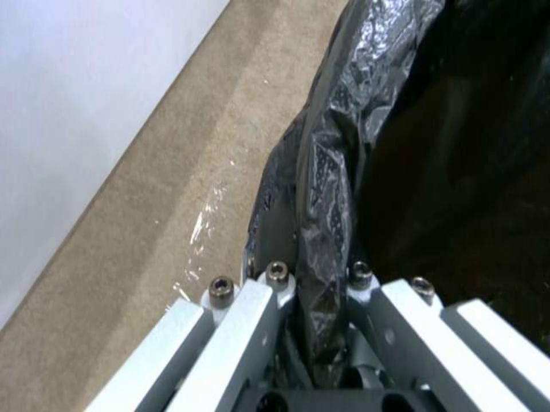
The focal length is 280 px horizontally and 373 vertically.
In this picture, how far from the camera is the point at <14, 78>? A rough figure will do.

33 centimeters

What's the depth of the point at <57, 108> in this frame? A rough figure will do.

40 centimeters

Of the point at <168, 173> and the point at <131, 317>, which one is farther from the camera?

the point at <168, 173>

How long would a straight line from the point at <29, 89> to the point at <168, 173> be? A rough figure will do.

27 centimeters

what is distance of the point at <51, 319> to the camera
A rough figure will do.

45 centimeters

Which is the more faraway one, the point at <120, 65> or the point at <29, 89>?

the point at <120, 65>

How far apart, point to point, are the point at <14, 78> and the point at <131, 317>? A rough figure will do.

30 centimeters

